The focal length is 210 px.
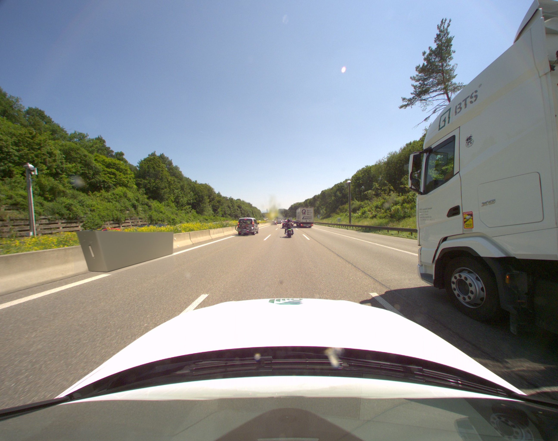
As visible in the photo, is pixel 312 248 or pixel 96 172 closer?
pixel 312 248

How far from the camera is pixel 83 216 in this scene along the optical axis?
99.2 ft

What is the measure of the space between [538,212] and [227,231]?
2142cm

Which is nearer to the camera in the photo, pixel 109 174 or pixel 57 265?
pixel 57 265

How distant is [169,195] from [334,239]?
5846 centimetres

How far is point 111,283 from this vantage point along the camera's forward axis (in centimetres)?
529

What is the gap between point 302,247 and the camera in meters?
11.5

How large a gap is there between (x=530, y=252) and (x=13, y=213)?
124 feet

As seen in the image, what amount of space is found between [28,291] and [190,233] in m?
8.94

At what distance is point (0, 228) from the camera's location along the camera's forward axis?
2128 cm

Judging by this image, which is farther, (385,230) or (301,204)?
(301,204)

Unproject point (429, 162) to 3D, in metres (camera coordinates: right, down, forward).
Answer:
(2.63, -1.01, 3.76)

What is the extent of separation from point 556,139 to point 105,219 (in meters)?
44.7

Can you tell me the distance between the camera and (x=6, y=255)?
16.6 ft

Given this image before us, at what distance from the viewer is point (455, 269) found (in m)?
3.44

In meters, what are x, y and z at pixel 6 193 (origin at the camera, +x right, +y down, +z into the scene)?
(-29.93, -2.78, 22.57)

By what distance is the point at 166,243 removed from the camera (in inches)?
430

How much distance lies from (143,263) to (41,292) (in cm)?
321

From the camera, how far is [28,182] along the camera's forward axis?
83.9ft

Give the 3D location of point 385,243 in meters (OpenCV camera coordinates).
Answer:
(6.34, 1.47, 12.89)

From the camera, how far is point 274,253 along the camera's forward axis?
9838 millimetres

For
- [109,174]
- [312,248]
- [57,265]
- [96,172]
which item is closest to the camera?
[57,265]

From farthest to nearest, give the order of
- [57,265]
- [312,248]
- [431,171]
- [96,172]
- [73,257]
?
[96,172]
[312,248]
[73,257]
[57,265]
[431,171]
